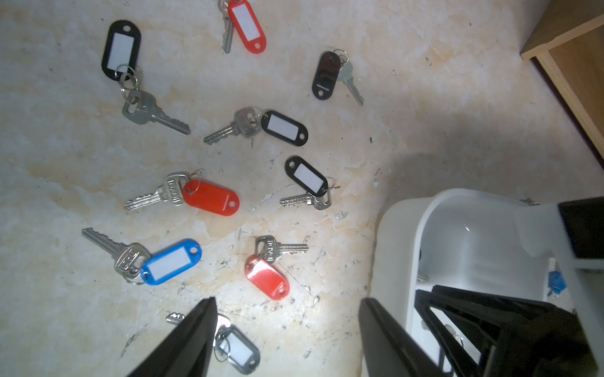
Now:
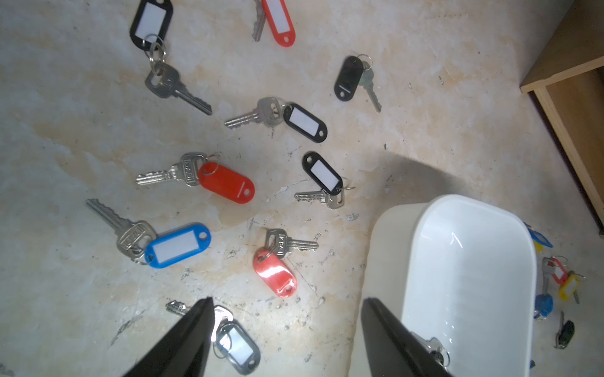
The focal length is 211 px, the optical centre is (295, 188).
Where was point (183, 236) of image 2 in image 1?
[175, 253]
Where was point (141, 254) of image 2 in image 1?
[137, 273]
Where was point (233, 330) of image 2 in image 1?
[231, 335]
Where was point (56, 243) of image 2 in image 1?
[61, 272]
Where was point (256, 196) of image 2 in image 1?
[242, 207]
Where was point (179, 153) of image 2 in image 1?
[163, 175]
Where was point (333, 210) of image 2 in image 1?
[320, 211]
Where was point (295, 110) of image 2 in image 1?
[273, 117]
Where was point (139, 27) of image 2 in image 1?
[110, 59]
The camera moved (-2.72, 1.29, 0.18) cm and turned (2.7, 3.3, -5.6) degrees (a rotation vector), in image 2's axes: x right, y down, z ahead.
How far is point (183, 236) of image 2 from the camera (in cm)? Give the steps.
In image 1: (175, 253)
Lens distortion: small
With the camera's turn undone = (175, 253) rotated by (-2.7, -3.3, 5.6) degrees = (150, 253)
Shift in x = 150 - 183 = -33 px
Pixels from centre = 150 - 295 = -145 px
Depth = (focal length · move right - pixels from centre · move ahead) / shift = (211 · (-2.72) - (-145) · 0.18) / (-33) = (-573.92 - (-26.1)) / (-33) = -547.82 / (-33) = 16.6 cm
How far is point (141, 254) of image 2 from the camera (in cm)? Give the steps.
In image 1: (137, 273)
Lens distortion: small
With the camera's turn undone = (137, 273) rotated by (-2.7, -3.3, 5.6) degrees = (105, 272)
Shift in x = 105 - 141 = -36 px
Pixels from centre = 105 - 295 = -190 px
Depth = (focal length · move right - pixels from centre · move ahead) / shift = (211 · (-2.72) - (-190) · 0.18) / (-36) = (-573.92 - (-34.2)) / (-36) = -539.72 / (-36) = 15.0 cm
